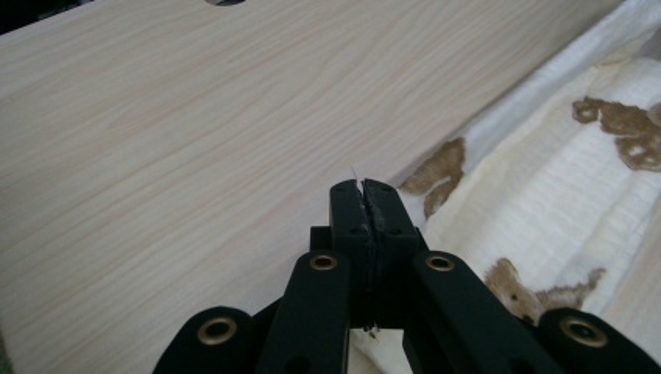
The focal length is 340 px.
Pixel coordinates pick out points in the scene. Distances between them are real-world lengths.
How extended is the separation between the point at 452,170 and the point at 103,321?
0.205 metres

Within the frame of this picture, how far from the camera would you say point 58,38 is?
0.294m

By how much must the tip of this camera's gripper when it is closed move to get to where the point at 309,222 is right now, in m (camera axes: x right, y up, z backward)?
(-0.022, -0.012, -0.077)

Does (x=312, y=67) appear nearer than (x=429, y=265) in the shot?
No

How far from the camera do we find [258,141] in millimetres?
225

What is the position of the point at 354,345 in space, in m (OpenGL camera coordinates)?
(0.011, -0.071, -0.153)

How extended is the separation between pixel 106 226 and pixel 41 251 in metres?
0.035

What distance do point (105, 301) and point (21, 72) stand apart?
0.737 feet

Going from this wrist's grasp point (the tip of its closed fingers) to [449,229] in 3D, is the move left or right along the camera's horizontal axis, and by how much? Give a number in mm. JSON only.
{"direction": "right", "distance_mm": 56}

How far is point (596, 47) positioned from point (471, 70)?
0.314ft

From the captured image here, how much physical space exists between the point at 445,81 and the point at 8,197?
29.9 centimetres

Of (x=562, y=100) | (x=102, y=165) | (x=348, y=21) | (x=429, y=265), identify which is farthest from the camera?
(x=348, y=21)

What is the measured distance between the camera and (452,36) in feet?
0.931

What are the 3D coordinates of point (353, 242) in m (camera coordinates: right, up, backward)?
(0.005, -0.013, -0.082)

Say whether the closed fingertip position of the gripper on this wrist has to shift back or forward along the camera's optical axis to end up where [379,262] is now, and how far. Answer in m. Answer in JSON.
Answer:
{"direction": "back", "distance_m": 0.032}

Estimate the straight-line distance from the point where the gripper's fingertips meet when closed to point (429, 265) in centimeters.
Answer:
4.3

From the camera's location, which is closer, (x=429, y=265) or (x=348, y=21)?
(x=429, y=265)

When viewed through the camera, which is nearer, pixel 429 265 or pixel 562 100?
pixel 429 265

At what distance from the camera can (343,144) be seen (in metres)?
0.222

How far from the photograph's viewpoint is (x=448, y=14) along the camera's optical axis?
11.91 inches

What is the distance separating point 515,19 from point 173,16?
308 mm

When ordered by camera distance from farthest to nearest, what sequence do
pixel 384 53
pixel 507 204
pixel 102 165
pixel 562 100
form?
1. pixel 384 53
2. pixel 562 100
3. pixel 102 165
4. pixel 507 204

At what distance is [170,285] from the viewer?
0.173 metres

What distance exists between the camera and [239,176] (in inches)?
8.23

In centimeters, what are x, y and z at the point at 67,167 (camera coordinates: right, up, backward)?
(-16.9, 1.3, -21.6)

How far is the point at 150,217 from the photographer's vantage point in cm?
19.5

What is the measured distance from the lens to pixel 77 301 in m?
0.170
